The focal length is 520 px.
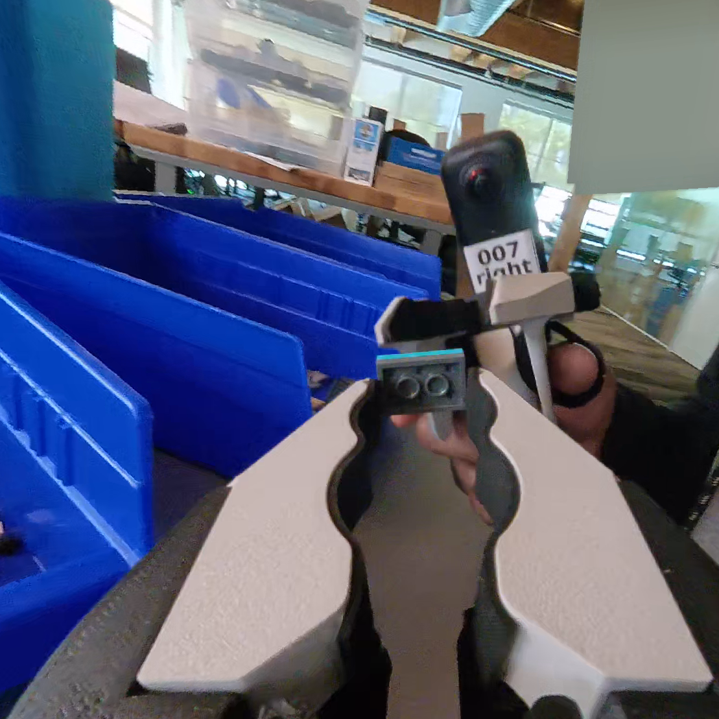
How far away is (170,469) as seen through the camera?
1.030 feet

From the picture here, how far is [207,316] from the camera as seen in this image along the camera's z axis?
0.278 meters

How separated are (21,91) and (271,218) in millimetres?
321

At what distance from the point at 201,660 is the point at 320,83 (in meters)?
1.638

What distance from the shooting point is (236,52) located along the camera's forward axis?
148.9 cm

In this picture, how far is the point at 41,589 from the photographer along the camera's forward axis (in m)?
0.158

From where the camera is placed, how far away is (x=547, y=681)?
0.059 meters

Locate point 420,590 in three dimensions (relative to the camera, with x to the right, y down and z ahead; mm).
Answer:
(32, 120, 252)

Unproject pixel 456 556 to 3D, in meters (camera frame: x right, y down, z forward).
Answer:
(0.056, 0.115, 0.282)

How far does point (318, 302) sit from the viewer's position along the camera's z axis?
18.78 inches

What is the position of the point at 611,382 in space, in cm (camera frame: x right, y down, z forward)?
(13.7, 1.4, 26.9)

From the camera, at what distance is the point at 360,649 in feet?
0.677

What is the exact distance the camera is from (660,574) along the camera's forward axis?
0.223ft

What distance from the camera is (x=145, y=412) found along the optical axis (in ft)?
0.559
